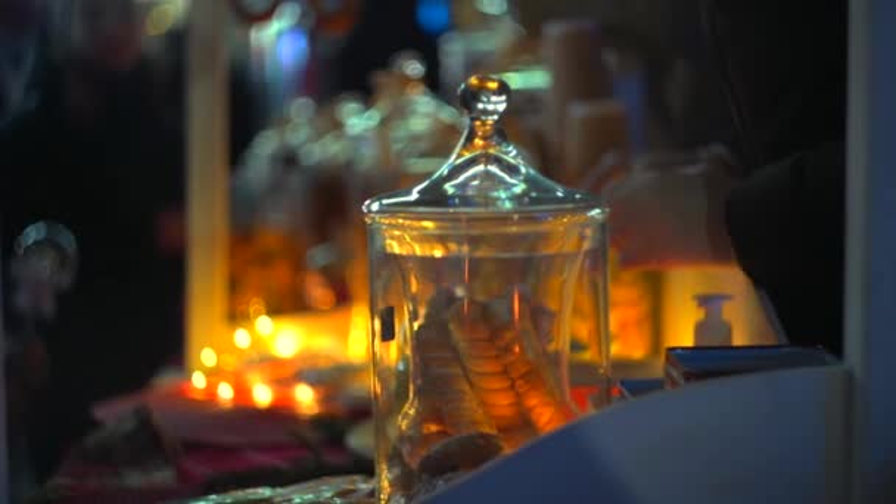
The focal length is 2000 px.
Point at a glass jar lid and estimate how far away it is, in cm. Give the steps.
Pixel: (485, 170)
Endpoints: (364, 205), (594, 196)
Size in pixels = √((594 - 364)² + (205 - 196)²) = 230 px
True size ≈ 16.0 cm
Depth = focal length · true size / size in pixels = 2000 · 16.0 / 230 = 139.1 cm
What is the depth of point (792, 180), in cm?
136.4
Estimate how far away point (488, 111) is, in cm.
139.6
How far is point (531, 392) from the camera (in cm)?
134.0
